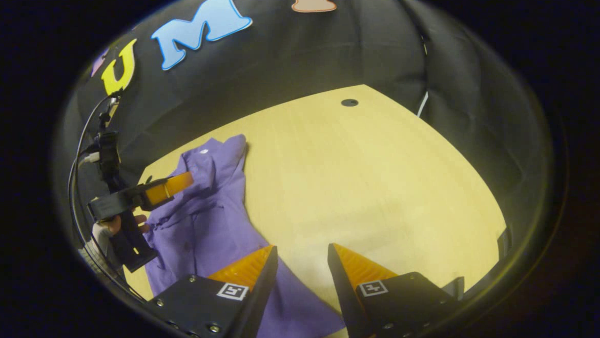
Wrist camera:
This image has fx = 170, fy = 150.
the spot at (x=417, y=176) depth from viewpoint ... 25.0cm.
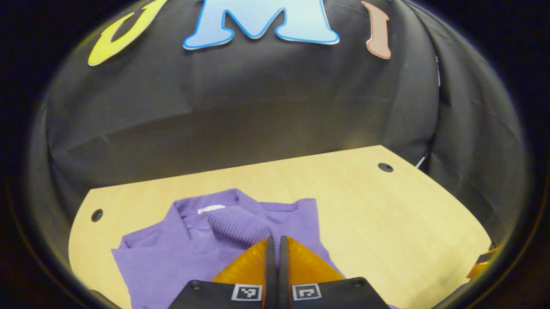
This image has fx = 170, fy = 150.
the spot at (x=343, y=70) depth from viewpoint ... 40.4cm.
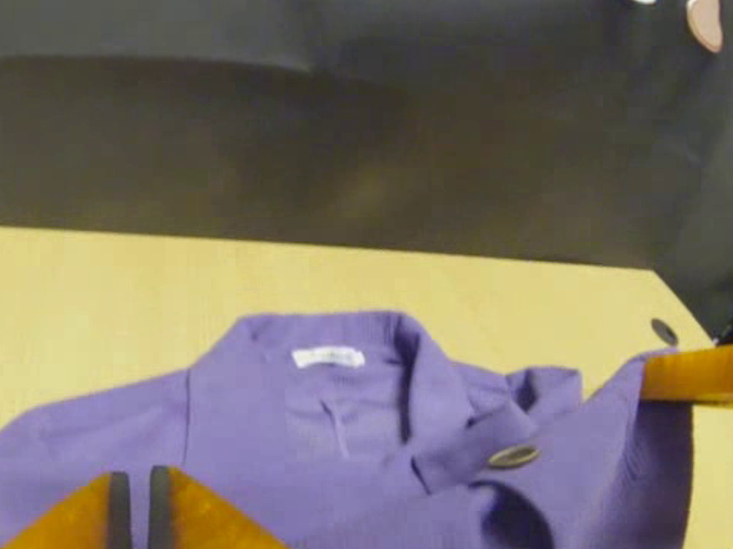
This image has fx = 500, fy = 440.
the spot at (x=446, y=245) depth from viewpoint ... 55.8cm.
